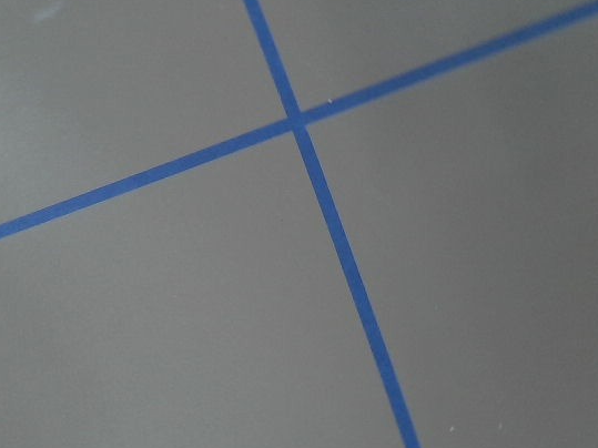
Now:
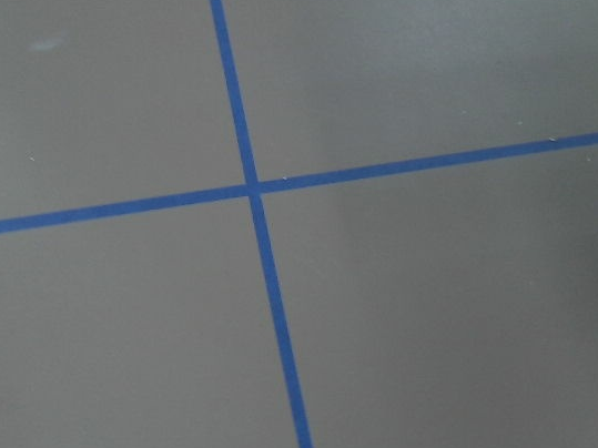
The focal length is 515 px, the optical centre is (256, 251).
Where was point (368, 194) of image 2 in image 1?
[431, 100]
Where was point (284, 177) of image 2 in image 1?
[329, 101]
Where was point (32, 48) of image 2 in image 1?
[36, 17]
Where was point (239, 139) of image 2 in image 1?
[271, 67]
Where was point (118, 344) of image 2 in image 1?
[184, 312]
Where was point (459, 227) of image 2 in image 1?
[549, 118]
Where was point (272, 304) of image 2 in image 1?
[337, 245]
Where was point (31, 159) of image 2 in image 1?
[61, 137]
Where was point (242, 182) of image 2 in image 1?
[283, 116]
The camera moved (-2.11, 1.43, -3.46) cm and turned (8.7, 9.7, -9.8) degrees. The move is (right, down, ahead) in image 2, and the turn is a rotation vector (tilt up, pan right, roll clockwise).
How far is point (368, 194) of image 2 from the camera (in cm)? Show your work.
Match in image 1: (431, 100)
Lens distortion: small
Without the rotation = (431, 100) rotated by (-8.7, -9.7, 9.8) degrees = (350, 209)
Shift in x = 350 - 368 = -18 px
Pixels from centre = 350 - 256 = 94 px
Depth = (focal length * move right - pixels from centre * move ahead) / shift = (515 * (-2.11) - 94 * (-3.46)) / (-18) = (-1086.65 - (-325.24)) / (-18) = -761.41 / (-18) = 42.3 cm
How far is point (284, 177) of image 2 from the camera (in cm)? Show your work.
Match in image 1: (329, 101)
Lens distortion: small
Without the rotation = (329, 101) rotated by (-8.7, -9.7, 9.8) degrees = (258, 191)
Shift in x = 258 - 284 = -26 px
Pixels from centre = 258 - 256 = 2 px
Depth = (focal length * move right - pixels from centre * move ahead) / shift = (515 * (-2.11) - 2 * (-3.46)) / (-26) = (-1086.65 - (-6.92)) / (-26) = -1079.73 / (-26) = 41.5 cm
